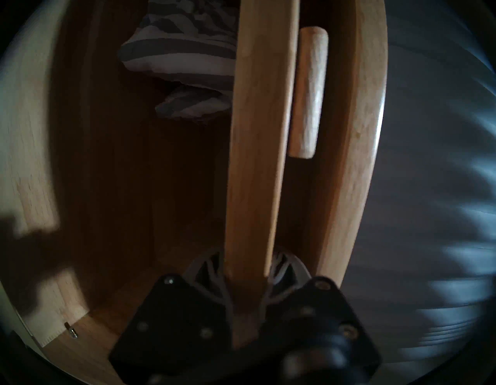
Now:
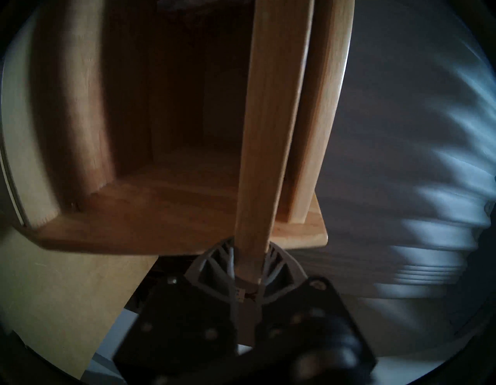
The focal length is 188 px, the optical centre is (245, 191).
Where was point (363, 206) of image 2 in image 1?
[388, 271]
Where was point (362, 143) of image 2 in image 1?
[385, 206]
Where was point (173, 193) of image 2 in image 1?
hidden
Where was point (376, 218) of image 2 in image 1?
[403, 282]
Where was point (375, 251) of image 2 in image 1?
[400, 317]
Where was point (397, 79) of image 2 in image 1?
[419, 137]
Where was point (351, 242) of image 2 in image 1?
[376, 309]
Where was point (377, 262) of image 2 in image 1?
[403, 327]
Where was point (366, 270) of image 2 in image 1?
[390, 336]
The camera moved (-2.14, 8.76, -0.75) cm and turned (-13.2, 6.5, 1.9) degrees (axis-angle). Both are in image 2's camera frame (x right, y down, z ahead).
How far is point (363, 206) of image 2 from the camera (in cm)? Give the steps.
In image 1: (388, 271)
Lens distortion: too large to triangulate
Estimated depth ≈ 101.5 cm
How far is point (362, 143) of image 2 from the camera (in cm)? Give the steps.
In image 1: (385, 206)
Lens distortion: too large to triangulate
Estimated depth ≈ 88.2 cm
